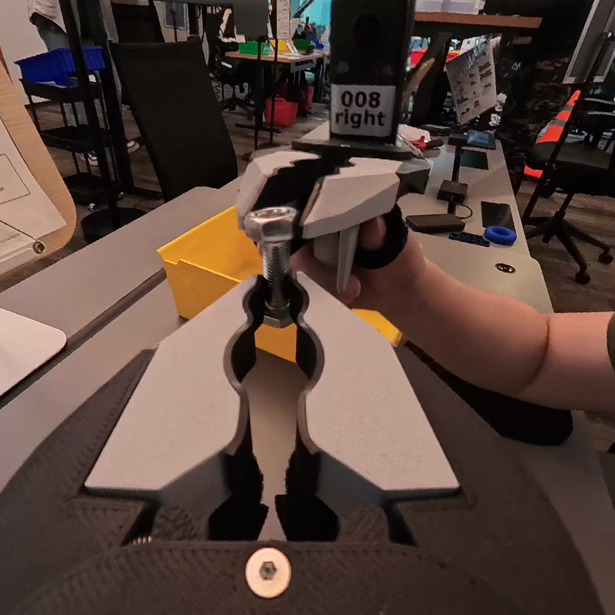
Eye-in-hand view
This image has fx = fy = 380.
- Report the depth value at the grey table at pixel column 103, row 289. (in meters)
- 0.539m.
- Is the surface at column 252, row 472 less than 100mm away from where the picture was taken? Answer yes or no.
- No.
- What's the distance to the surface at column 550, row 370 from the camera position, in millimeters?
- 368mm.
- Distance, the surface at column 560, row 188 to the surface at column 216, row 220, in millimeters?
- 2202mm.
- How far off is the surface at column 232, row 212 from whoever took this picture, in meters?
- 0.570m.
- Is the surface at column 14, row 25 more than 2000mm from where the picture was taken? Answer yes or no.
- Yes.
